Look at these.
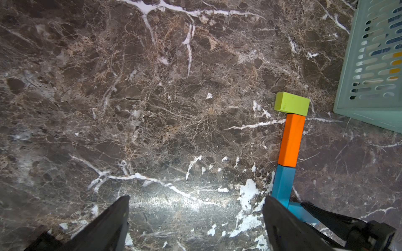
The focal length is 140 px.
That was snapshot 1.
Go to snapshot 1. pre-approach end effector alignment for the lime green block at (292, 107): right: 17 centimetres / up: 0 centimetres
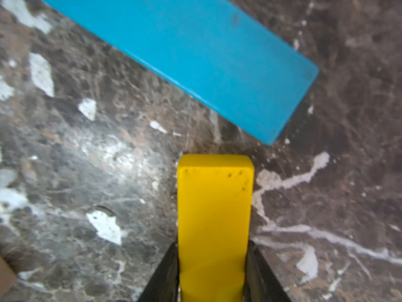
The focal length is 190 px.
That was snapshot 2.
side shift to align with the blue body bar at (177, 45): left: 1 centimetre
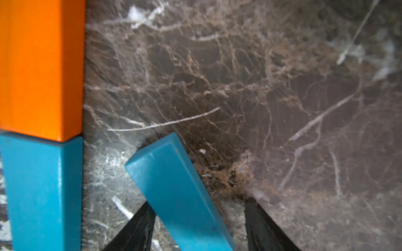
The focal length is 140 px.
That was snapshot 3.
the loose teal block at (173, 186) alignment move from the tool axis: left: 1 centimetre / up: 3 centimetres
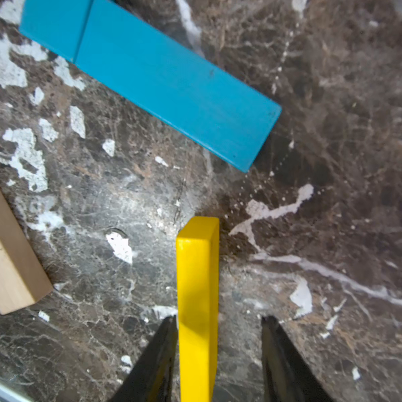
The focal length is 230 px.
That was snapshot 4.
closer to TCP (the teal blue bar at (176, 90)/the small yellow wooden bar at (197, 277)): the small yellow wooden bar
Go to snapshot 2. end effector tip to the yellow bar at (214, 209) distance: 3 centimetres
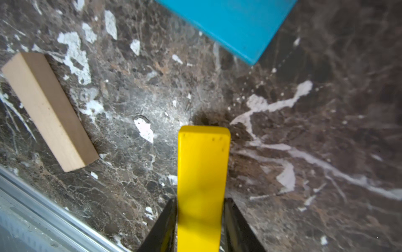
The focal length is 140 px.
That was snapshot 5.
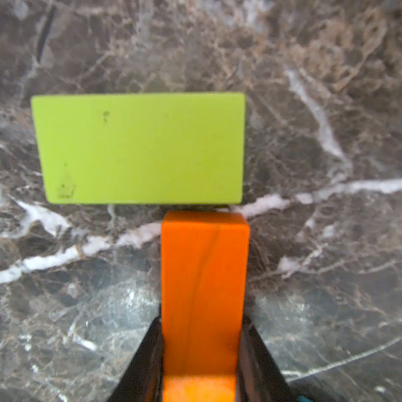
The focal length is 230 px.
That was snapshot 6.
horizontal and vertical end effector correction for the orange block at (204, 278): right: 0 centimetres / up: 3 centimetres
